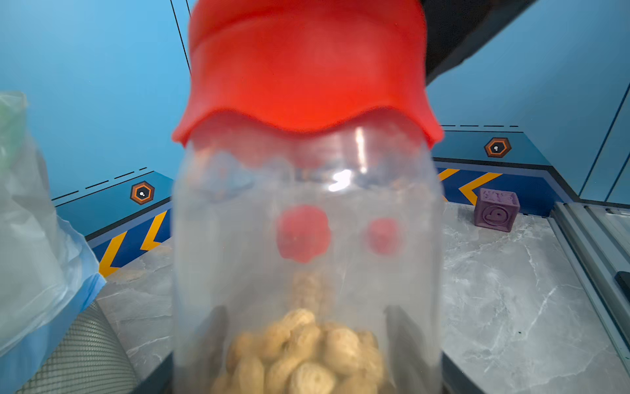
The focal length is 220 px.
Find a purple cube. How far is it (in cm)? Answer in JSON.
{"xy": [497, 207], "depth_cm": 40.9}
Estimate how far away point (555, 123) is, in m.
0.43
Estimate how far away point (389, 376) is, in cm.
6.7
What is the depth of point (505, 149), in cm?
49.1
